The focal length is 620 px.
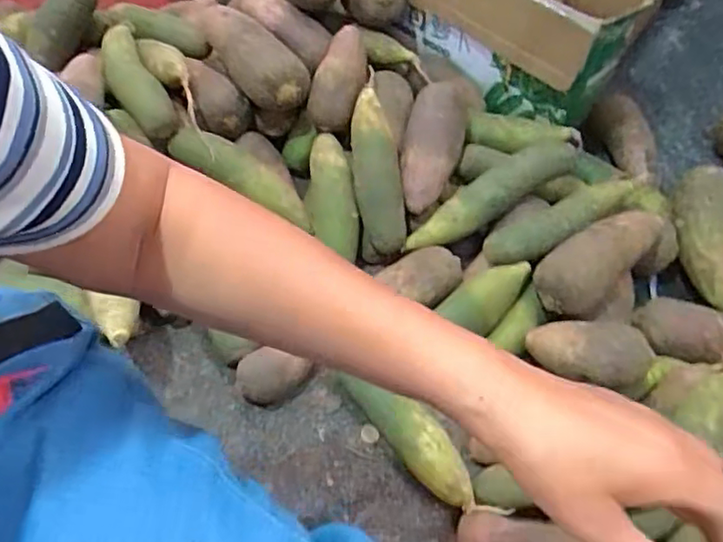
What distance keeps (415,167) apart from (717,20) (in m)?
0.669

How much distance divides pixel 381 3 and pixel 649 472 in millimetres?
718

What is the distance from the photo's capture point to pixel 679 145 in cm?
96.2

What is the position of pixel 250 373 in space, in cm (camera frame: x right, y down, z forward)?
(-12.2, 11.3, 68.4)

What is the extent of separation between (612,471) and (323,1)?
737mm

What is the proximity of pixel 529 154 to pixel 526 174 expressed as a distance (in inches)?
1.62

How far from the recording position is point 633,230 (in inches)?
26.94

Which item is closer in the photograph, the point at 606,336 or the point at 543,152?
the point at 606,336

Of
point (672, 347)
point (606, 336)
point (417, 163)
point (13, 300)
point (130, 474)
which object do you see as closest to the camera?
point (130, 474)

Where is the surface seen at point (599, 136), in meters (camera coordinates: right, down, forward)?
(0.340, -0.192, 0.888)

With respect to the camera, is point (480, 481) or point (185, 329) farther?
point (185, 329)

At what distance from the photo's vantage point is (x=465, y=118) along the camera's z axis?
853 mm

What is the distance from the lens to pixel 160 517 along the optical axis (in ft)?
0.777

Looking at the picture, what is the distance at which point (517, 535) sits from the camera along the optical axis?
0.549 meters

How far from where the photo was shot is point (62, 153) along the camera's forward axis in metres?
0.254

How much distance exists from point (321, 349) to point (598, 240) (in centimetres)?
48.0

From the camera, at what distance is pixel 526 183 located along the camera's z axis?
77.4 cm

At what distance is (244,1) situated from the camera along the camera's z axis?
88.4cm

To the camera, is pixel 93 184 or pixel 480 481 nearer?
pixel 93 184

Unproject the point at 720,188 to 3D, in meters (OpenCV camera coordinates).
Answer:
(0.450, -0.103, 0.779)

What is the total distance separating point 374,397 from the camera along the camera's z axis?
25.68 inches

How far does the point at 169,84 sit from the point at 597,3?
58.0 centimetres

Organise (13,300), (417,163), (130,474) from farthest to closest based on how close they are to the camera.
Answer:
(417,163)
(13,300)
(130,474)
